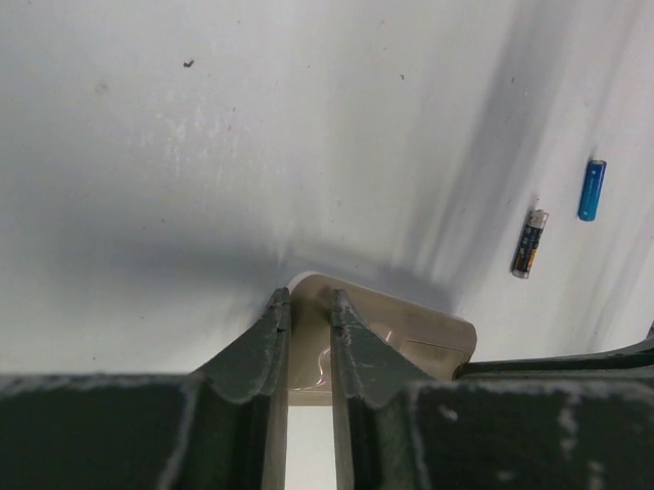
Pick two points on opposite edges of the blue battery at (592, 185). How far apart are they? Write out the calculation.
Physical size ≈ 4.3 cm
Endpoints: (585, 221), (597, 160)
Size in pixels = √((597 − 585)² + (221 − 160)²) = 62 px
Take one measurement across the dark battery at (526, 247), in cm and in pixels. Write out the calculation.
Physical size ≈ 4.3 cm
Endpoints: (517, 277), (539, 209)
Size in pixels = √((539 − 517)² + (277 − 209)²) = 71 px
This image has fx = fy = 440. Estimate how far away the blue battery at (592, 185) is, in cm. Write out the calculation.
Depth = focal length × physical size ÷ size in pixels = 440 × 4.3 ÷ 62 = 30.5 cm
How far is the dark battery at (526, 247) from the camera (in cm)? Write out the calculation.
Depth = focal length × physical size ÷ size in pixels = 440 × 4.3 ÷ 71 = 26.6 cm
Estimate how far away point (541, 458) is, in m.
0.03
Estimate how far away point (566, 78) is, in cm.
23.6
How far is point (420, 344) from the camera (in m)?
0.19
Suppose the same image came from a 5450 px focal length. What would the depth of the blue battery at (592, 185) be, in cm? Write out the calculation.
Depth = focal length × physical size ÷ size in pixels = 5450 × 4.3 ÷ 62 = 378.0 cm
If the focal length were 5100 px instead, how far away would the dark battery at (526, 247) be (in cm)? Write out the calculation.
Depth = focal length × physical size ÷ size in pixels = 5100 × 4.3 ÷ 71 = 308.9 cm
